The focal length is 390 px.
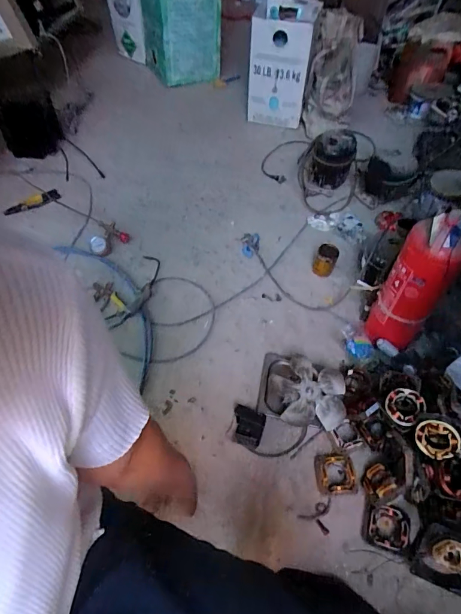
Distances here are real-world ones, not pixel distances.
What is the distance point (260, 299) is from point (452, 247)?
539mm

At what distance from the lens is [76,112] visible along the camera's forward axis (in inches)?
64.99

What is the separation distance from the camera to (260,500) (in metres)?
0.838

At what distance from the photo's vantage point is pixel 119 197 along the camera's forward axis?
1.480 m

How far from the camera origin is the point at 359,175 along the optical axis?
150.4 cm

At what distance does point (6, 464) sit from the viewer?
19.2cm

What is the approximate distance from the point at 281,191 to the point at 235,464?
44.24 inches

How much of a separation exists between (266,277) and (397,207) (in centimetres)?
65.7

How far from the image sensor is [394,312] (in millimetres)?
955

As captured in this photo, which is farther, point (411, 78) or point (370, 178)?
point (411, 78)

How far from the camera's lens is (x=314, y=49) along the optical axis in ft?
4.970

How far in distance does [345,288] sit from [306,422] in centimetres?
47.9

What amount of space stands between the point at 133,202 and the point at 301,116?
2.810 ft

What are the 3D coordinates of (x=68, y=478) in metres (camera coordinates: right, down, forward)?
(-0.104, 0.110, 0.250)

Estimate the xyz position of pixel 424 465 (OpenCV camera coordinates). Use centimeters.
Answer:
(38.8, 31.8, 77.6)

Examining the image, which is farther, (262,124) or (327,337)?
(262,124)

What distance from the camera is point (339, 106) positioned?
158.3 cm

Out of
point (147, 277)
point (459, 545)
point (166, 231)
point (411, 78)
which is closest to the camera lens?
point (459, 545)

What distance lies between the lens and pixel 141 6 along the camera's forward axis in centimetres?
172.4

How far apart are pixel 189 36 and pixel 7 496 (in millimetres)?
2013

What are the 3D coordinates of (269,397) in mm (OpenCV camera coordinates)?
(90, 210, 905)

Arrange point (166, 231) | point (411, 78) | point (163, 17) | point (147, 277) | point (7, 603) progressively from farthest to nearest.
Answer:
point (411, 78) → point (163, 17) → point (166, 231) → point (147, 277) → point (7, 603)

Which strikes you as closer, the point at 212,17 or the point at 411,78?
the point at 212,17
